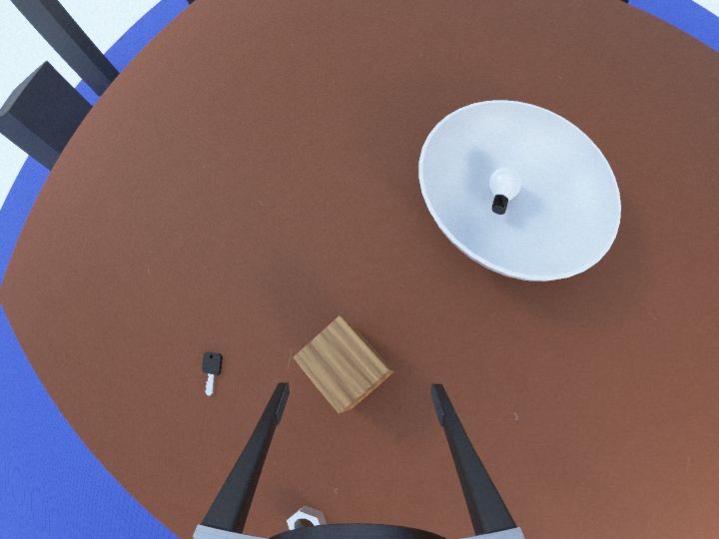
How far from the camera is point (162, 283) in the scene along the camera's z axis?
296 millimetres

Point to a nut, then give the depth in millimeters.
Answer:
(309, 514), 189 millimeters

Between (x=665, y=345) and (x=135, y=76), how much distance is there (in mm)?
978

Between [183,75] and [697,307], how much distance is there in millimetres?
784

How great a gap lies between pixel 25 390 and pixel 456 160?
7.724 ft

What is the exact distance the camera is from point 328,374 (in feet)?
0.64

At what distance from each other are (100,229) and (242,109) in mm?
263

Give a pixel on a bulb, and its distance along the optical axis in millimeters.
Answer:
(503,189), 232 millimeters

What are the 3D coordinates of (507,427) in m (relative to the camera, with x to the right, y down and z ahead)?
(0.107, 0.114, 0.198)

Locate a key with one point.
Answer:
(212, 369)

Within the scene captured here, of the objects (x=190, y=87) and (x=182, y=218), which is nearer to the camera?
(x=182, y=218)

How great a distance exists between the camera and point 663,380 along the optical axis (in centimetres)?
17.5

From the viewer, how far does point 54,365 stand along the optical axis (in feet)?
0.98

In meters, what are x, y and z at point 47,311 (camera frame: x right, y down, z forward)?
(-0.485, 0.066, 0.334)

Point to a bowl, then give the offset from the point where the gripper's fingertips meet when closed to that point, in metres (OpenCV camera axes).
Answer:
[547, 204], offset (0.162, -0.117, 0.087)

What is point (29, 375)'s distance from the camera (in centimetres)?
109.7

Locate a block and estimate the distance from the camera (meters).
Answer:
(343, 364), 0.196 meters

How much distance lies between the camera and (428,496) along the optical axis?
19.1 cm

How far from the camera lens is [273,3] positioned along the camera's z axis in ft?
1.60

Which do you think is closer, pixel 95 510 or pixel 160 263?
pixel 160 263

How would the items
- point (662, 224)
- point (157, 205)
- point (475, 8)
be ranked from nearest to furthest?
point (662, 224)
point (157, 205)
point (475, 8)

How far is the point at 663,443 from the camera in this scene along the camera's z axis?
0.16m
